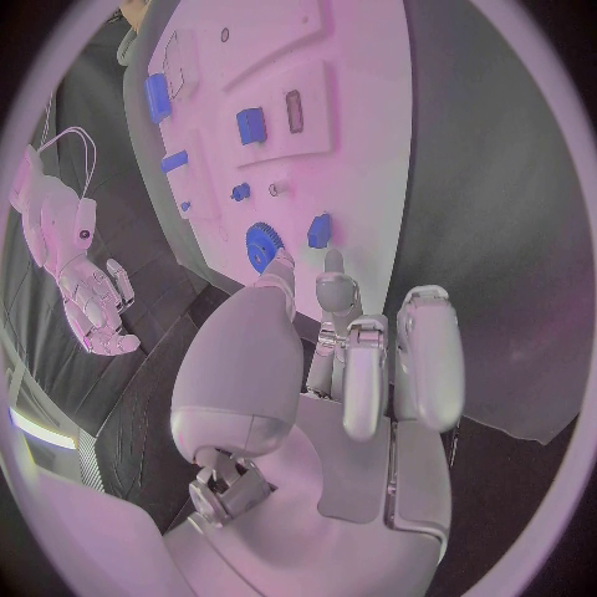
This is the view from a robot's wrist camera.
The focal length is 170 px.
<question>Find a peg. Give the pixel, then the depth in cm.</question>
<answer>(319,229), 13 centimeters</answer>
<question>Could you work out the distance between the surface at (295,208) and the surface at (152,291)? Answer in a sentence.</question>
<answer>The 3D distance between the surface at (295,208) and the surface at (152,291) comes to 127 centimeters.</answer>
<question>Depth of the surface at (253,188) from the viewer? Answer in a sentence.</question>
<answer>In this image, the depth of the surface at (253,188) is roughly 16 centimeters.</answer>
